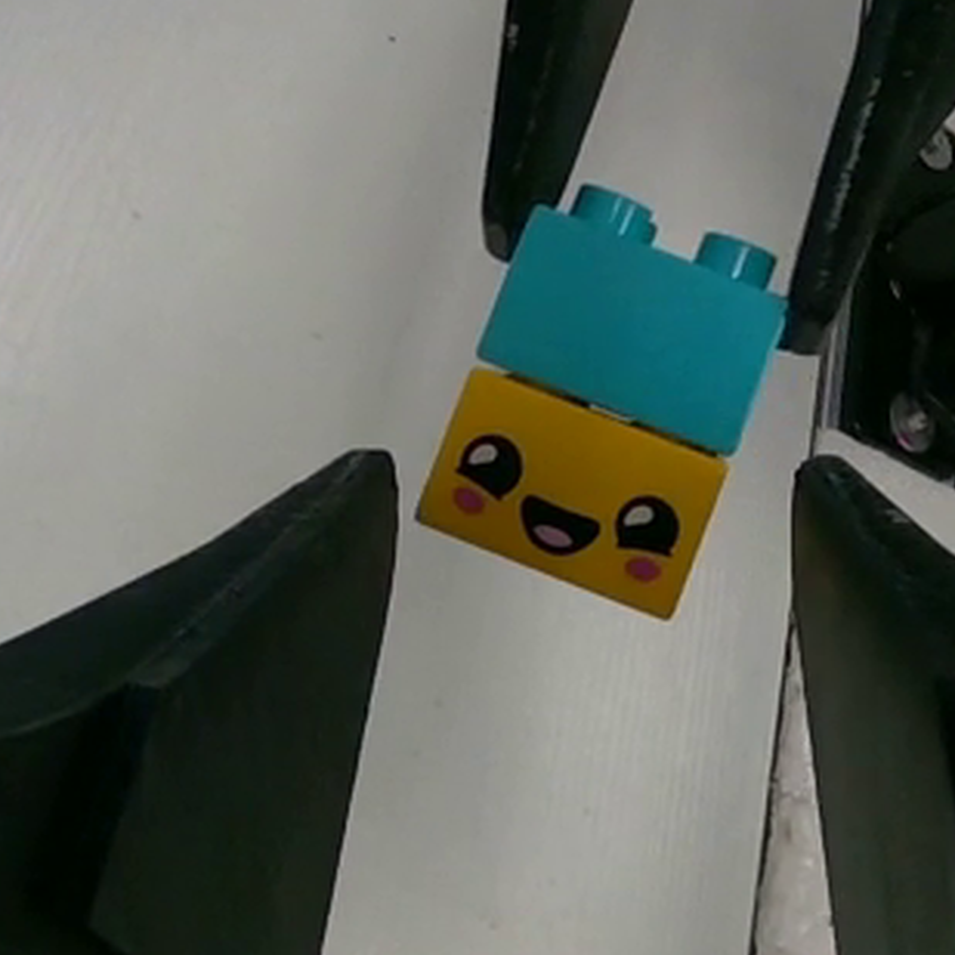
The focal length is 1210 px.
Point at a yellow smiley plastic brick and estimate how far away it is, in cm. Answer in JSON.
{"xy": [576, 496], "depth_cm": 13.4}
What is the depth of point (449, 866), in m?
0.38
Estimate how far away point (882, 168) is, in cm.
13.0
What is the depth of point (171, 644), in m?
0.09
